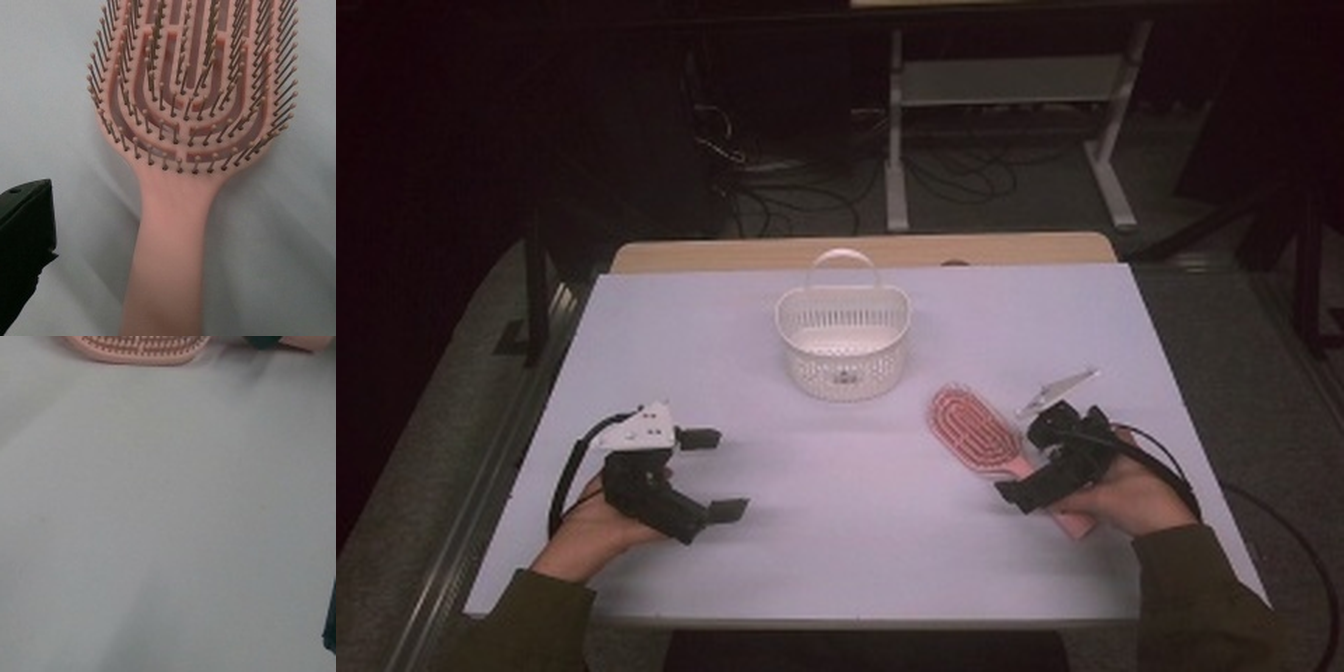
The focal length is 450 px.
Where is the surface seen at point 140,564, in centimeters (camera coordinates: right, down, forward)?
(-1.3, 2.7, 20.0)

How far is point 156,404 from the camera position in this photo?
293 mm

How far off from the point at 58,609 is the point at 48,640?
0.014m

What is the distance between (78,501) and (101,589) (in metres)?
0.051

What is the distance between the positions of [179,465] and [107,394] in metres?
0.073

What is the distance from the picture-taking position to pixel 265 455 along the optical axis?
11.23 inches

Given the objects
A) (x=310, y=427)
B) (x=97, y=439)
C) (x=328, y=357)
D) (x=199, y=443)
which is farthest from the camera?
(x=328, y=357)

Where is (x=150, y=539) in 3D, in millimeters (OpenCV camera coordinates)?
(-9, 17, 212)

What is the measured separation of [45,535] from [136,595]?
0.158 ft

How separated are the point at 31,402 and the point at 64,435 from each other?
0.034 meters

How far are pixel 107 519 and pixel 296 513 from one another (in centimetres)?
10.4

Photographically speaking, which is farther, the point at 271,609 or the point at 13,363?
the point at 13,363

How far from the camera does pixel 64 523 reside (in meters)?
0.203

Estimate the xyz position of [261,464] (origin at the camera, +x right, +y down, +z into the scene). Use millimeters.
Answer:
(52, -23, 279)

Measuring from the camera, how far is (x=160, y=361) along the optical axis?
1.069 feet

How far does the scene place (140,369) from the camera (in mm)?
318

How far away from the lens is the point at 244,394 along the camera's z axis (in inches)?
13.06

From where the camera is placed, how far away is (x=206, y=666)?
0.175m

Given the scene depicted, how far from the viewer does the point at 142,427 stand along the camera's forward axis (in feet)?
0.892

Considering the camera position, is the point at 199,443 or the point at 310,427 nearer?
the point at 199,443

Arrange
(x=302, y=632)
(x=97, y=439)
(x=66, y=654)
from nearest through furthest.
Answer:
(x=66, y=654), (x=302, y=632), (x=97, y=439)

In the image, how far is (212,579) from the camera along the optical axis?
0.207 m

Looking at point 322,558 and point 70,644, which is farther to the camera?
point 322,558
